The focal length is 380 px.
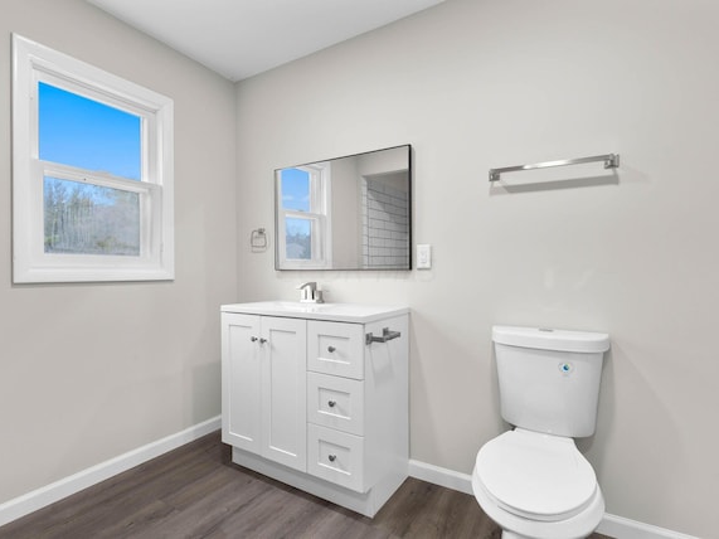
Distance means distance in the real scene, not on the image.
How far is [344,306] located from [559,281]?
1087mm

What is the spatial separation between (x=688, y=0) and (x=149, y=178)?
2689mm

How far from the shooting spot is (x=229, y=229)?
8.88ft

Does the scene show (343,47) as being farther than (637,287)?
Yes

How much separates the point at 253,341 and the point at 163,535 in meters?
0.88

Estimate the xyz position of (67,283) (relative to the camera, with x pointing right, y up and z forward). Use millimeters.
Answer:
(-1435, -71, 1835)

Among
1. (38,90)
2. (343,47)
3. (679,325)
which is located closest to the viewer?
(679,325)

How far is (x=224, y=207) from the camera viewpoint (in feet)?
8.76

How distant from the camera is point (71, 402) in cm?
184

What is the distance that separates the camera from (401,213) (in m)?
2.02

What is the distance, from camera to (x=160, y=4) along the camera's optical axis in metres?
1.91

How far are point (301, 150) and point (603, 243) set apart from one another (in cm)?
175

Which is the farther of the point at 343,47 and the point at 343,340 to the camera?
the point at 343,47

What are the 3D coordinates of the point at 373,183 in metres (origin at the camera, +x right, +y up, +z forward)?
(0.08, 0.48, 2.10)

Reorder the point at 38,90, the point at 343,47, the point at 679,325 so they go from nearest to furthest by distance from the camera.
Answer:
1. the point at 679,325
2. the point at 38,90
3. the point at 343,47

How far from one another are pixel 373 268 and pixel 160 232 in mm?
1317

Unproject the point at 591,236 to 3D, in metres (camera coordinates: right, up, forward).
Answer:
(0.97, 0.14, 1.58)

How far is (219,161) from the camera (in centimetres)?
263

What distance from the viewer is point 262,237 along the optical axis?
2623mm

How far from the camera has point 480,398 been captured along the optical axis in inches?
71.2

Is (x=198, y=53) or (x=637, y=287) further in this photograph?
(x=198, y=53)

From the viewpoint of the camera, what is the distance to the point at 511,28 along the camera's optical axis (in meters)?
1.74

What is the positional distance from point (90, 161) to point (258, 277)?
1164 millimetres
